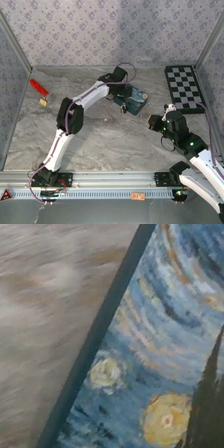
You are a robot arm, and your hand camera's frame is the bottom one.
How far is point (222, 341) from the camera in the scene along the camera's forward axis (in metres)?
0.111

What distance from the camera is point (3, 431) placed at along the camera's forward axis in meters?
0.154

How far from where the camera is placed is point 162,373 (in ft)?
0.363

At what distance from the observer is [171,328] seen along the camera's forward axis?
113mm

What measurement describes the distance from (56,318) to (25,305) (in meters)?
0.012

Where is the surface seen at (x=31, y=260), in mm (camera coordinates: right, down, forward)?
(-30, -28, 161)

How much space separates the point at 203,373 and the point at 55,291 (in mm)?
73

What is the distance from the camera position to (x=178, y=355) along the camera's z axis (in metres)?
0.111

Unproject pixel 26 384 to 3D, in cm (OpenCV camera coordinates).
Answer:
(-3.1, 1.8, 15.7)

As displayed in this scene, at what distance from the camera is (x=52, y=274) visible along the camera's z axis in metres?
0.161

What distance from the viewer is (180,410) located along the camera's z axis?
4.28 inches

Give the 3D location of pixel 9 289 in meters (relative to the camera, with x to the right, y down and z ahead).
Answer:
(-0.038, -0.017, 0.159)

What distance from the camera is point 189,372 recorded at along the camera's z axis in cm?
11.0

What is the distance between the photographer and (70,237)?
0.163 meters
